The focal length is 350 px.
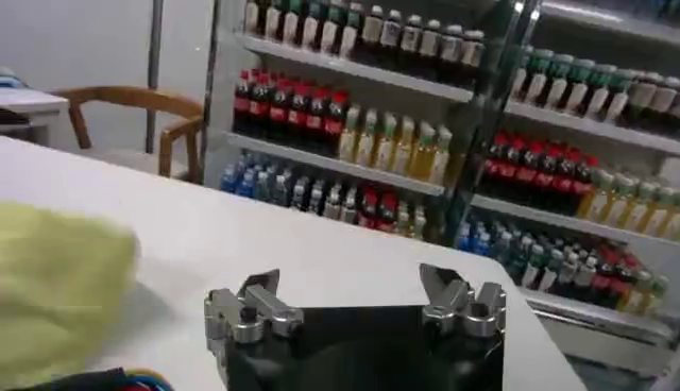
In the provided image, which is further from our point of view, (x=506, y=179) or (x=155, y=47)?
(x=155, y=47)

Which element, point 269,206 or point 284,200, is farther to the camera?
point 284,200

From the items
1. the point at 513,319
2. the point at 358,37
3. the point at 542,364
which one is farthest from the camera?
the point at 358,37

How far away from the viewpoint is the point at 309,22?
1.245 m

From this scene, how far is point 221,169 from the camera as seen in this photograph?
146.0cm

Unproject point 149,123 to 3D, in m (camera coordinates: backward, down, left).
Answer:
(-1.977, -0.444, 1.103)

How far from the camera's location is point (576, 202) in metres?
1.356

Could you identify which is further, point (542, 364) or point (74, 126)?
point (74, 126)

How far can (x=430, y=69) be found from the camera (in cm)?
128.8

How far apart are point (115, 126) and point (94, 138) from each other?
0.163m

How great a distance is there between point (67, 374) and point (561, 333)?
158.8cm

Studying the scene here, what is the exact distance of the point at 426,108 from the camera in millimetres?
1601

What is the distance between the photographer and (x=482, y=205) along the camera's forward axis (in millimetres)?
1300

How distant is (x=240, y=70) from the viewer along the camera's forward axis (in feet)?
4.552

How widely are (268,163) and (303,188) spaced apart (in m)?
0.263

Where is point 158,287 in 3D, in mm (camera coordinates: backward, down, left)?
(-383, 93, 203)

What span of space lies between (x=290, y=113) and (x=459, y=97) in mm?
624

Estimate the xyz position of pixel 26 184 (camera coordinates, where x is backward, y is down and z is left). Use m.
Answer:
(-0.523, -0.027, 0.478)

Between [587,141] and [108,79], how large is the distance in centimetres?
246.5

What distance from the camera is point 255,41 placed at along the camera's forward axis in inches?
49.22

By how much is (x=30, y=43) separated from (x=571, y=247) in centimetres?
293.7

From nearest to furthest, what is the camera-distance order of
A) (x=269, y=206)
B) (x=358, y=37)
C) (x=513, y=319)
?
1. (x=513, y=319)
2. (x=269, y=206)
3. (x=358, y=37)

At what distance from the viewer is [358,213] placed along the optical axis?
1430 millimetres
